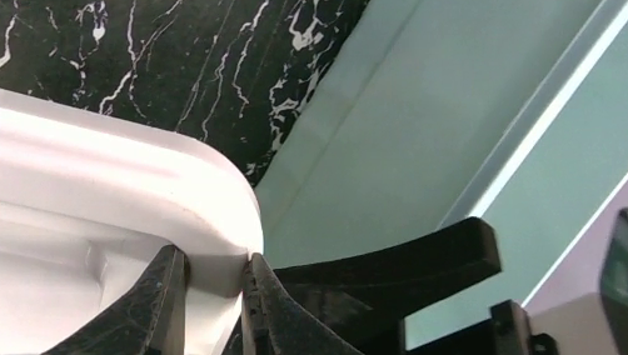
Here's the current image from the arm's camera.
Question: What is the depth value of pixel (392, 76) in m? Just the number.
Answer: 0.327

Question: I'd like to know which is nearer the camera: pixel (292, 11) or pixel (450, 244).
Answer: pixel (450, 244)

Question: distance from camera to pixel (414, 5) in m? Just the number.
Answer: 0.330

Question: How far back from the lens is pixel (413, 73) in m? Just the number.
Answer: 0.318

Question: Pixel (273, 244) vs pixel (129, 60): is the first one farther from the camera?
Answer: Yes

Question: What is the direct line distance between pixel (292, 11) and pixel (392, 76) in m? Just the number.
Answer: 0.070

